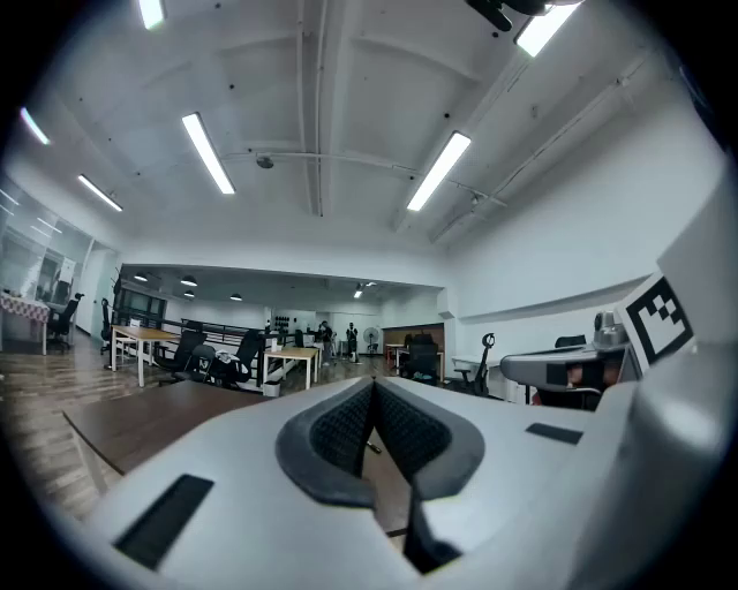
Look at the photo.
How do point x=451, y=348 and point x=434, y=199 compare, which is closer to the camera? Answer: For point x=451, y=348 versus point x=434, y=199, closer to the camera is point x=434, y=199.
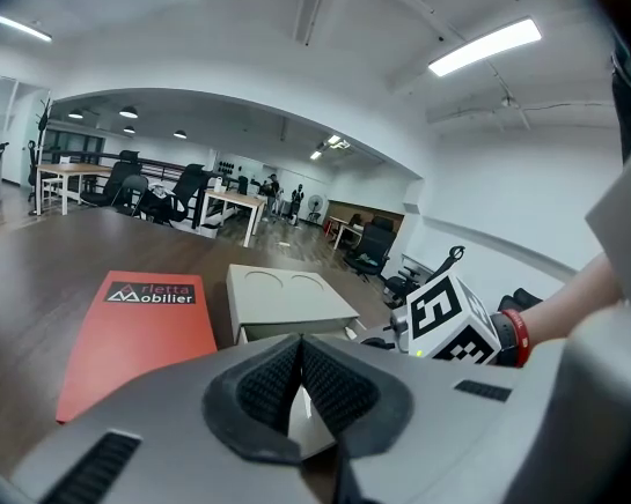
How do point x=426, y=152 and point x=280, y=311 compare, which is closer to the camera? Answer: For point x=426, y=152 versus point x=280, y=311, closer to the camera is point x=280, y=311.
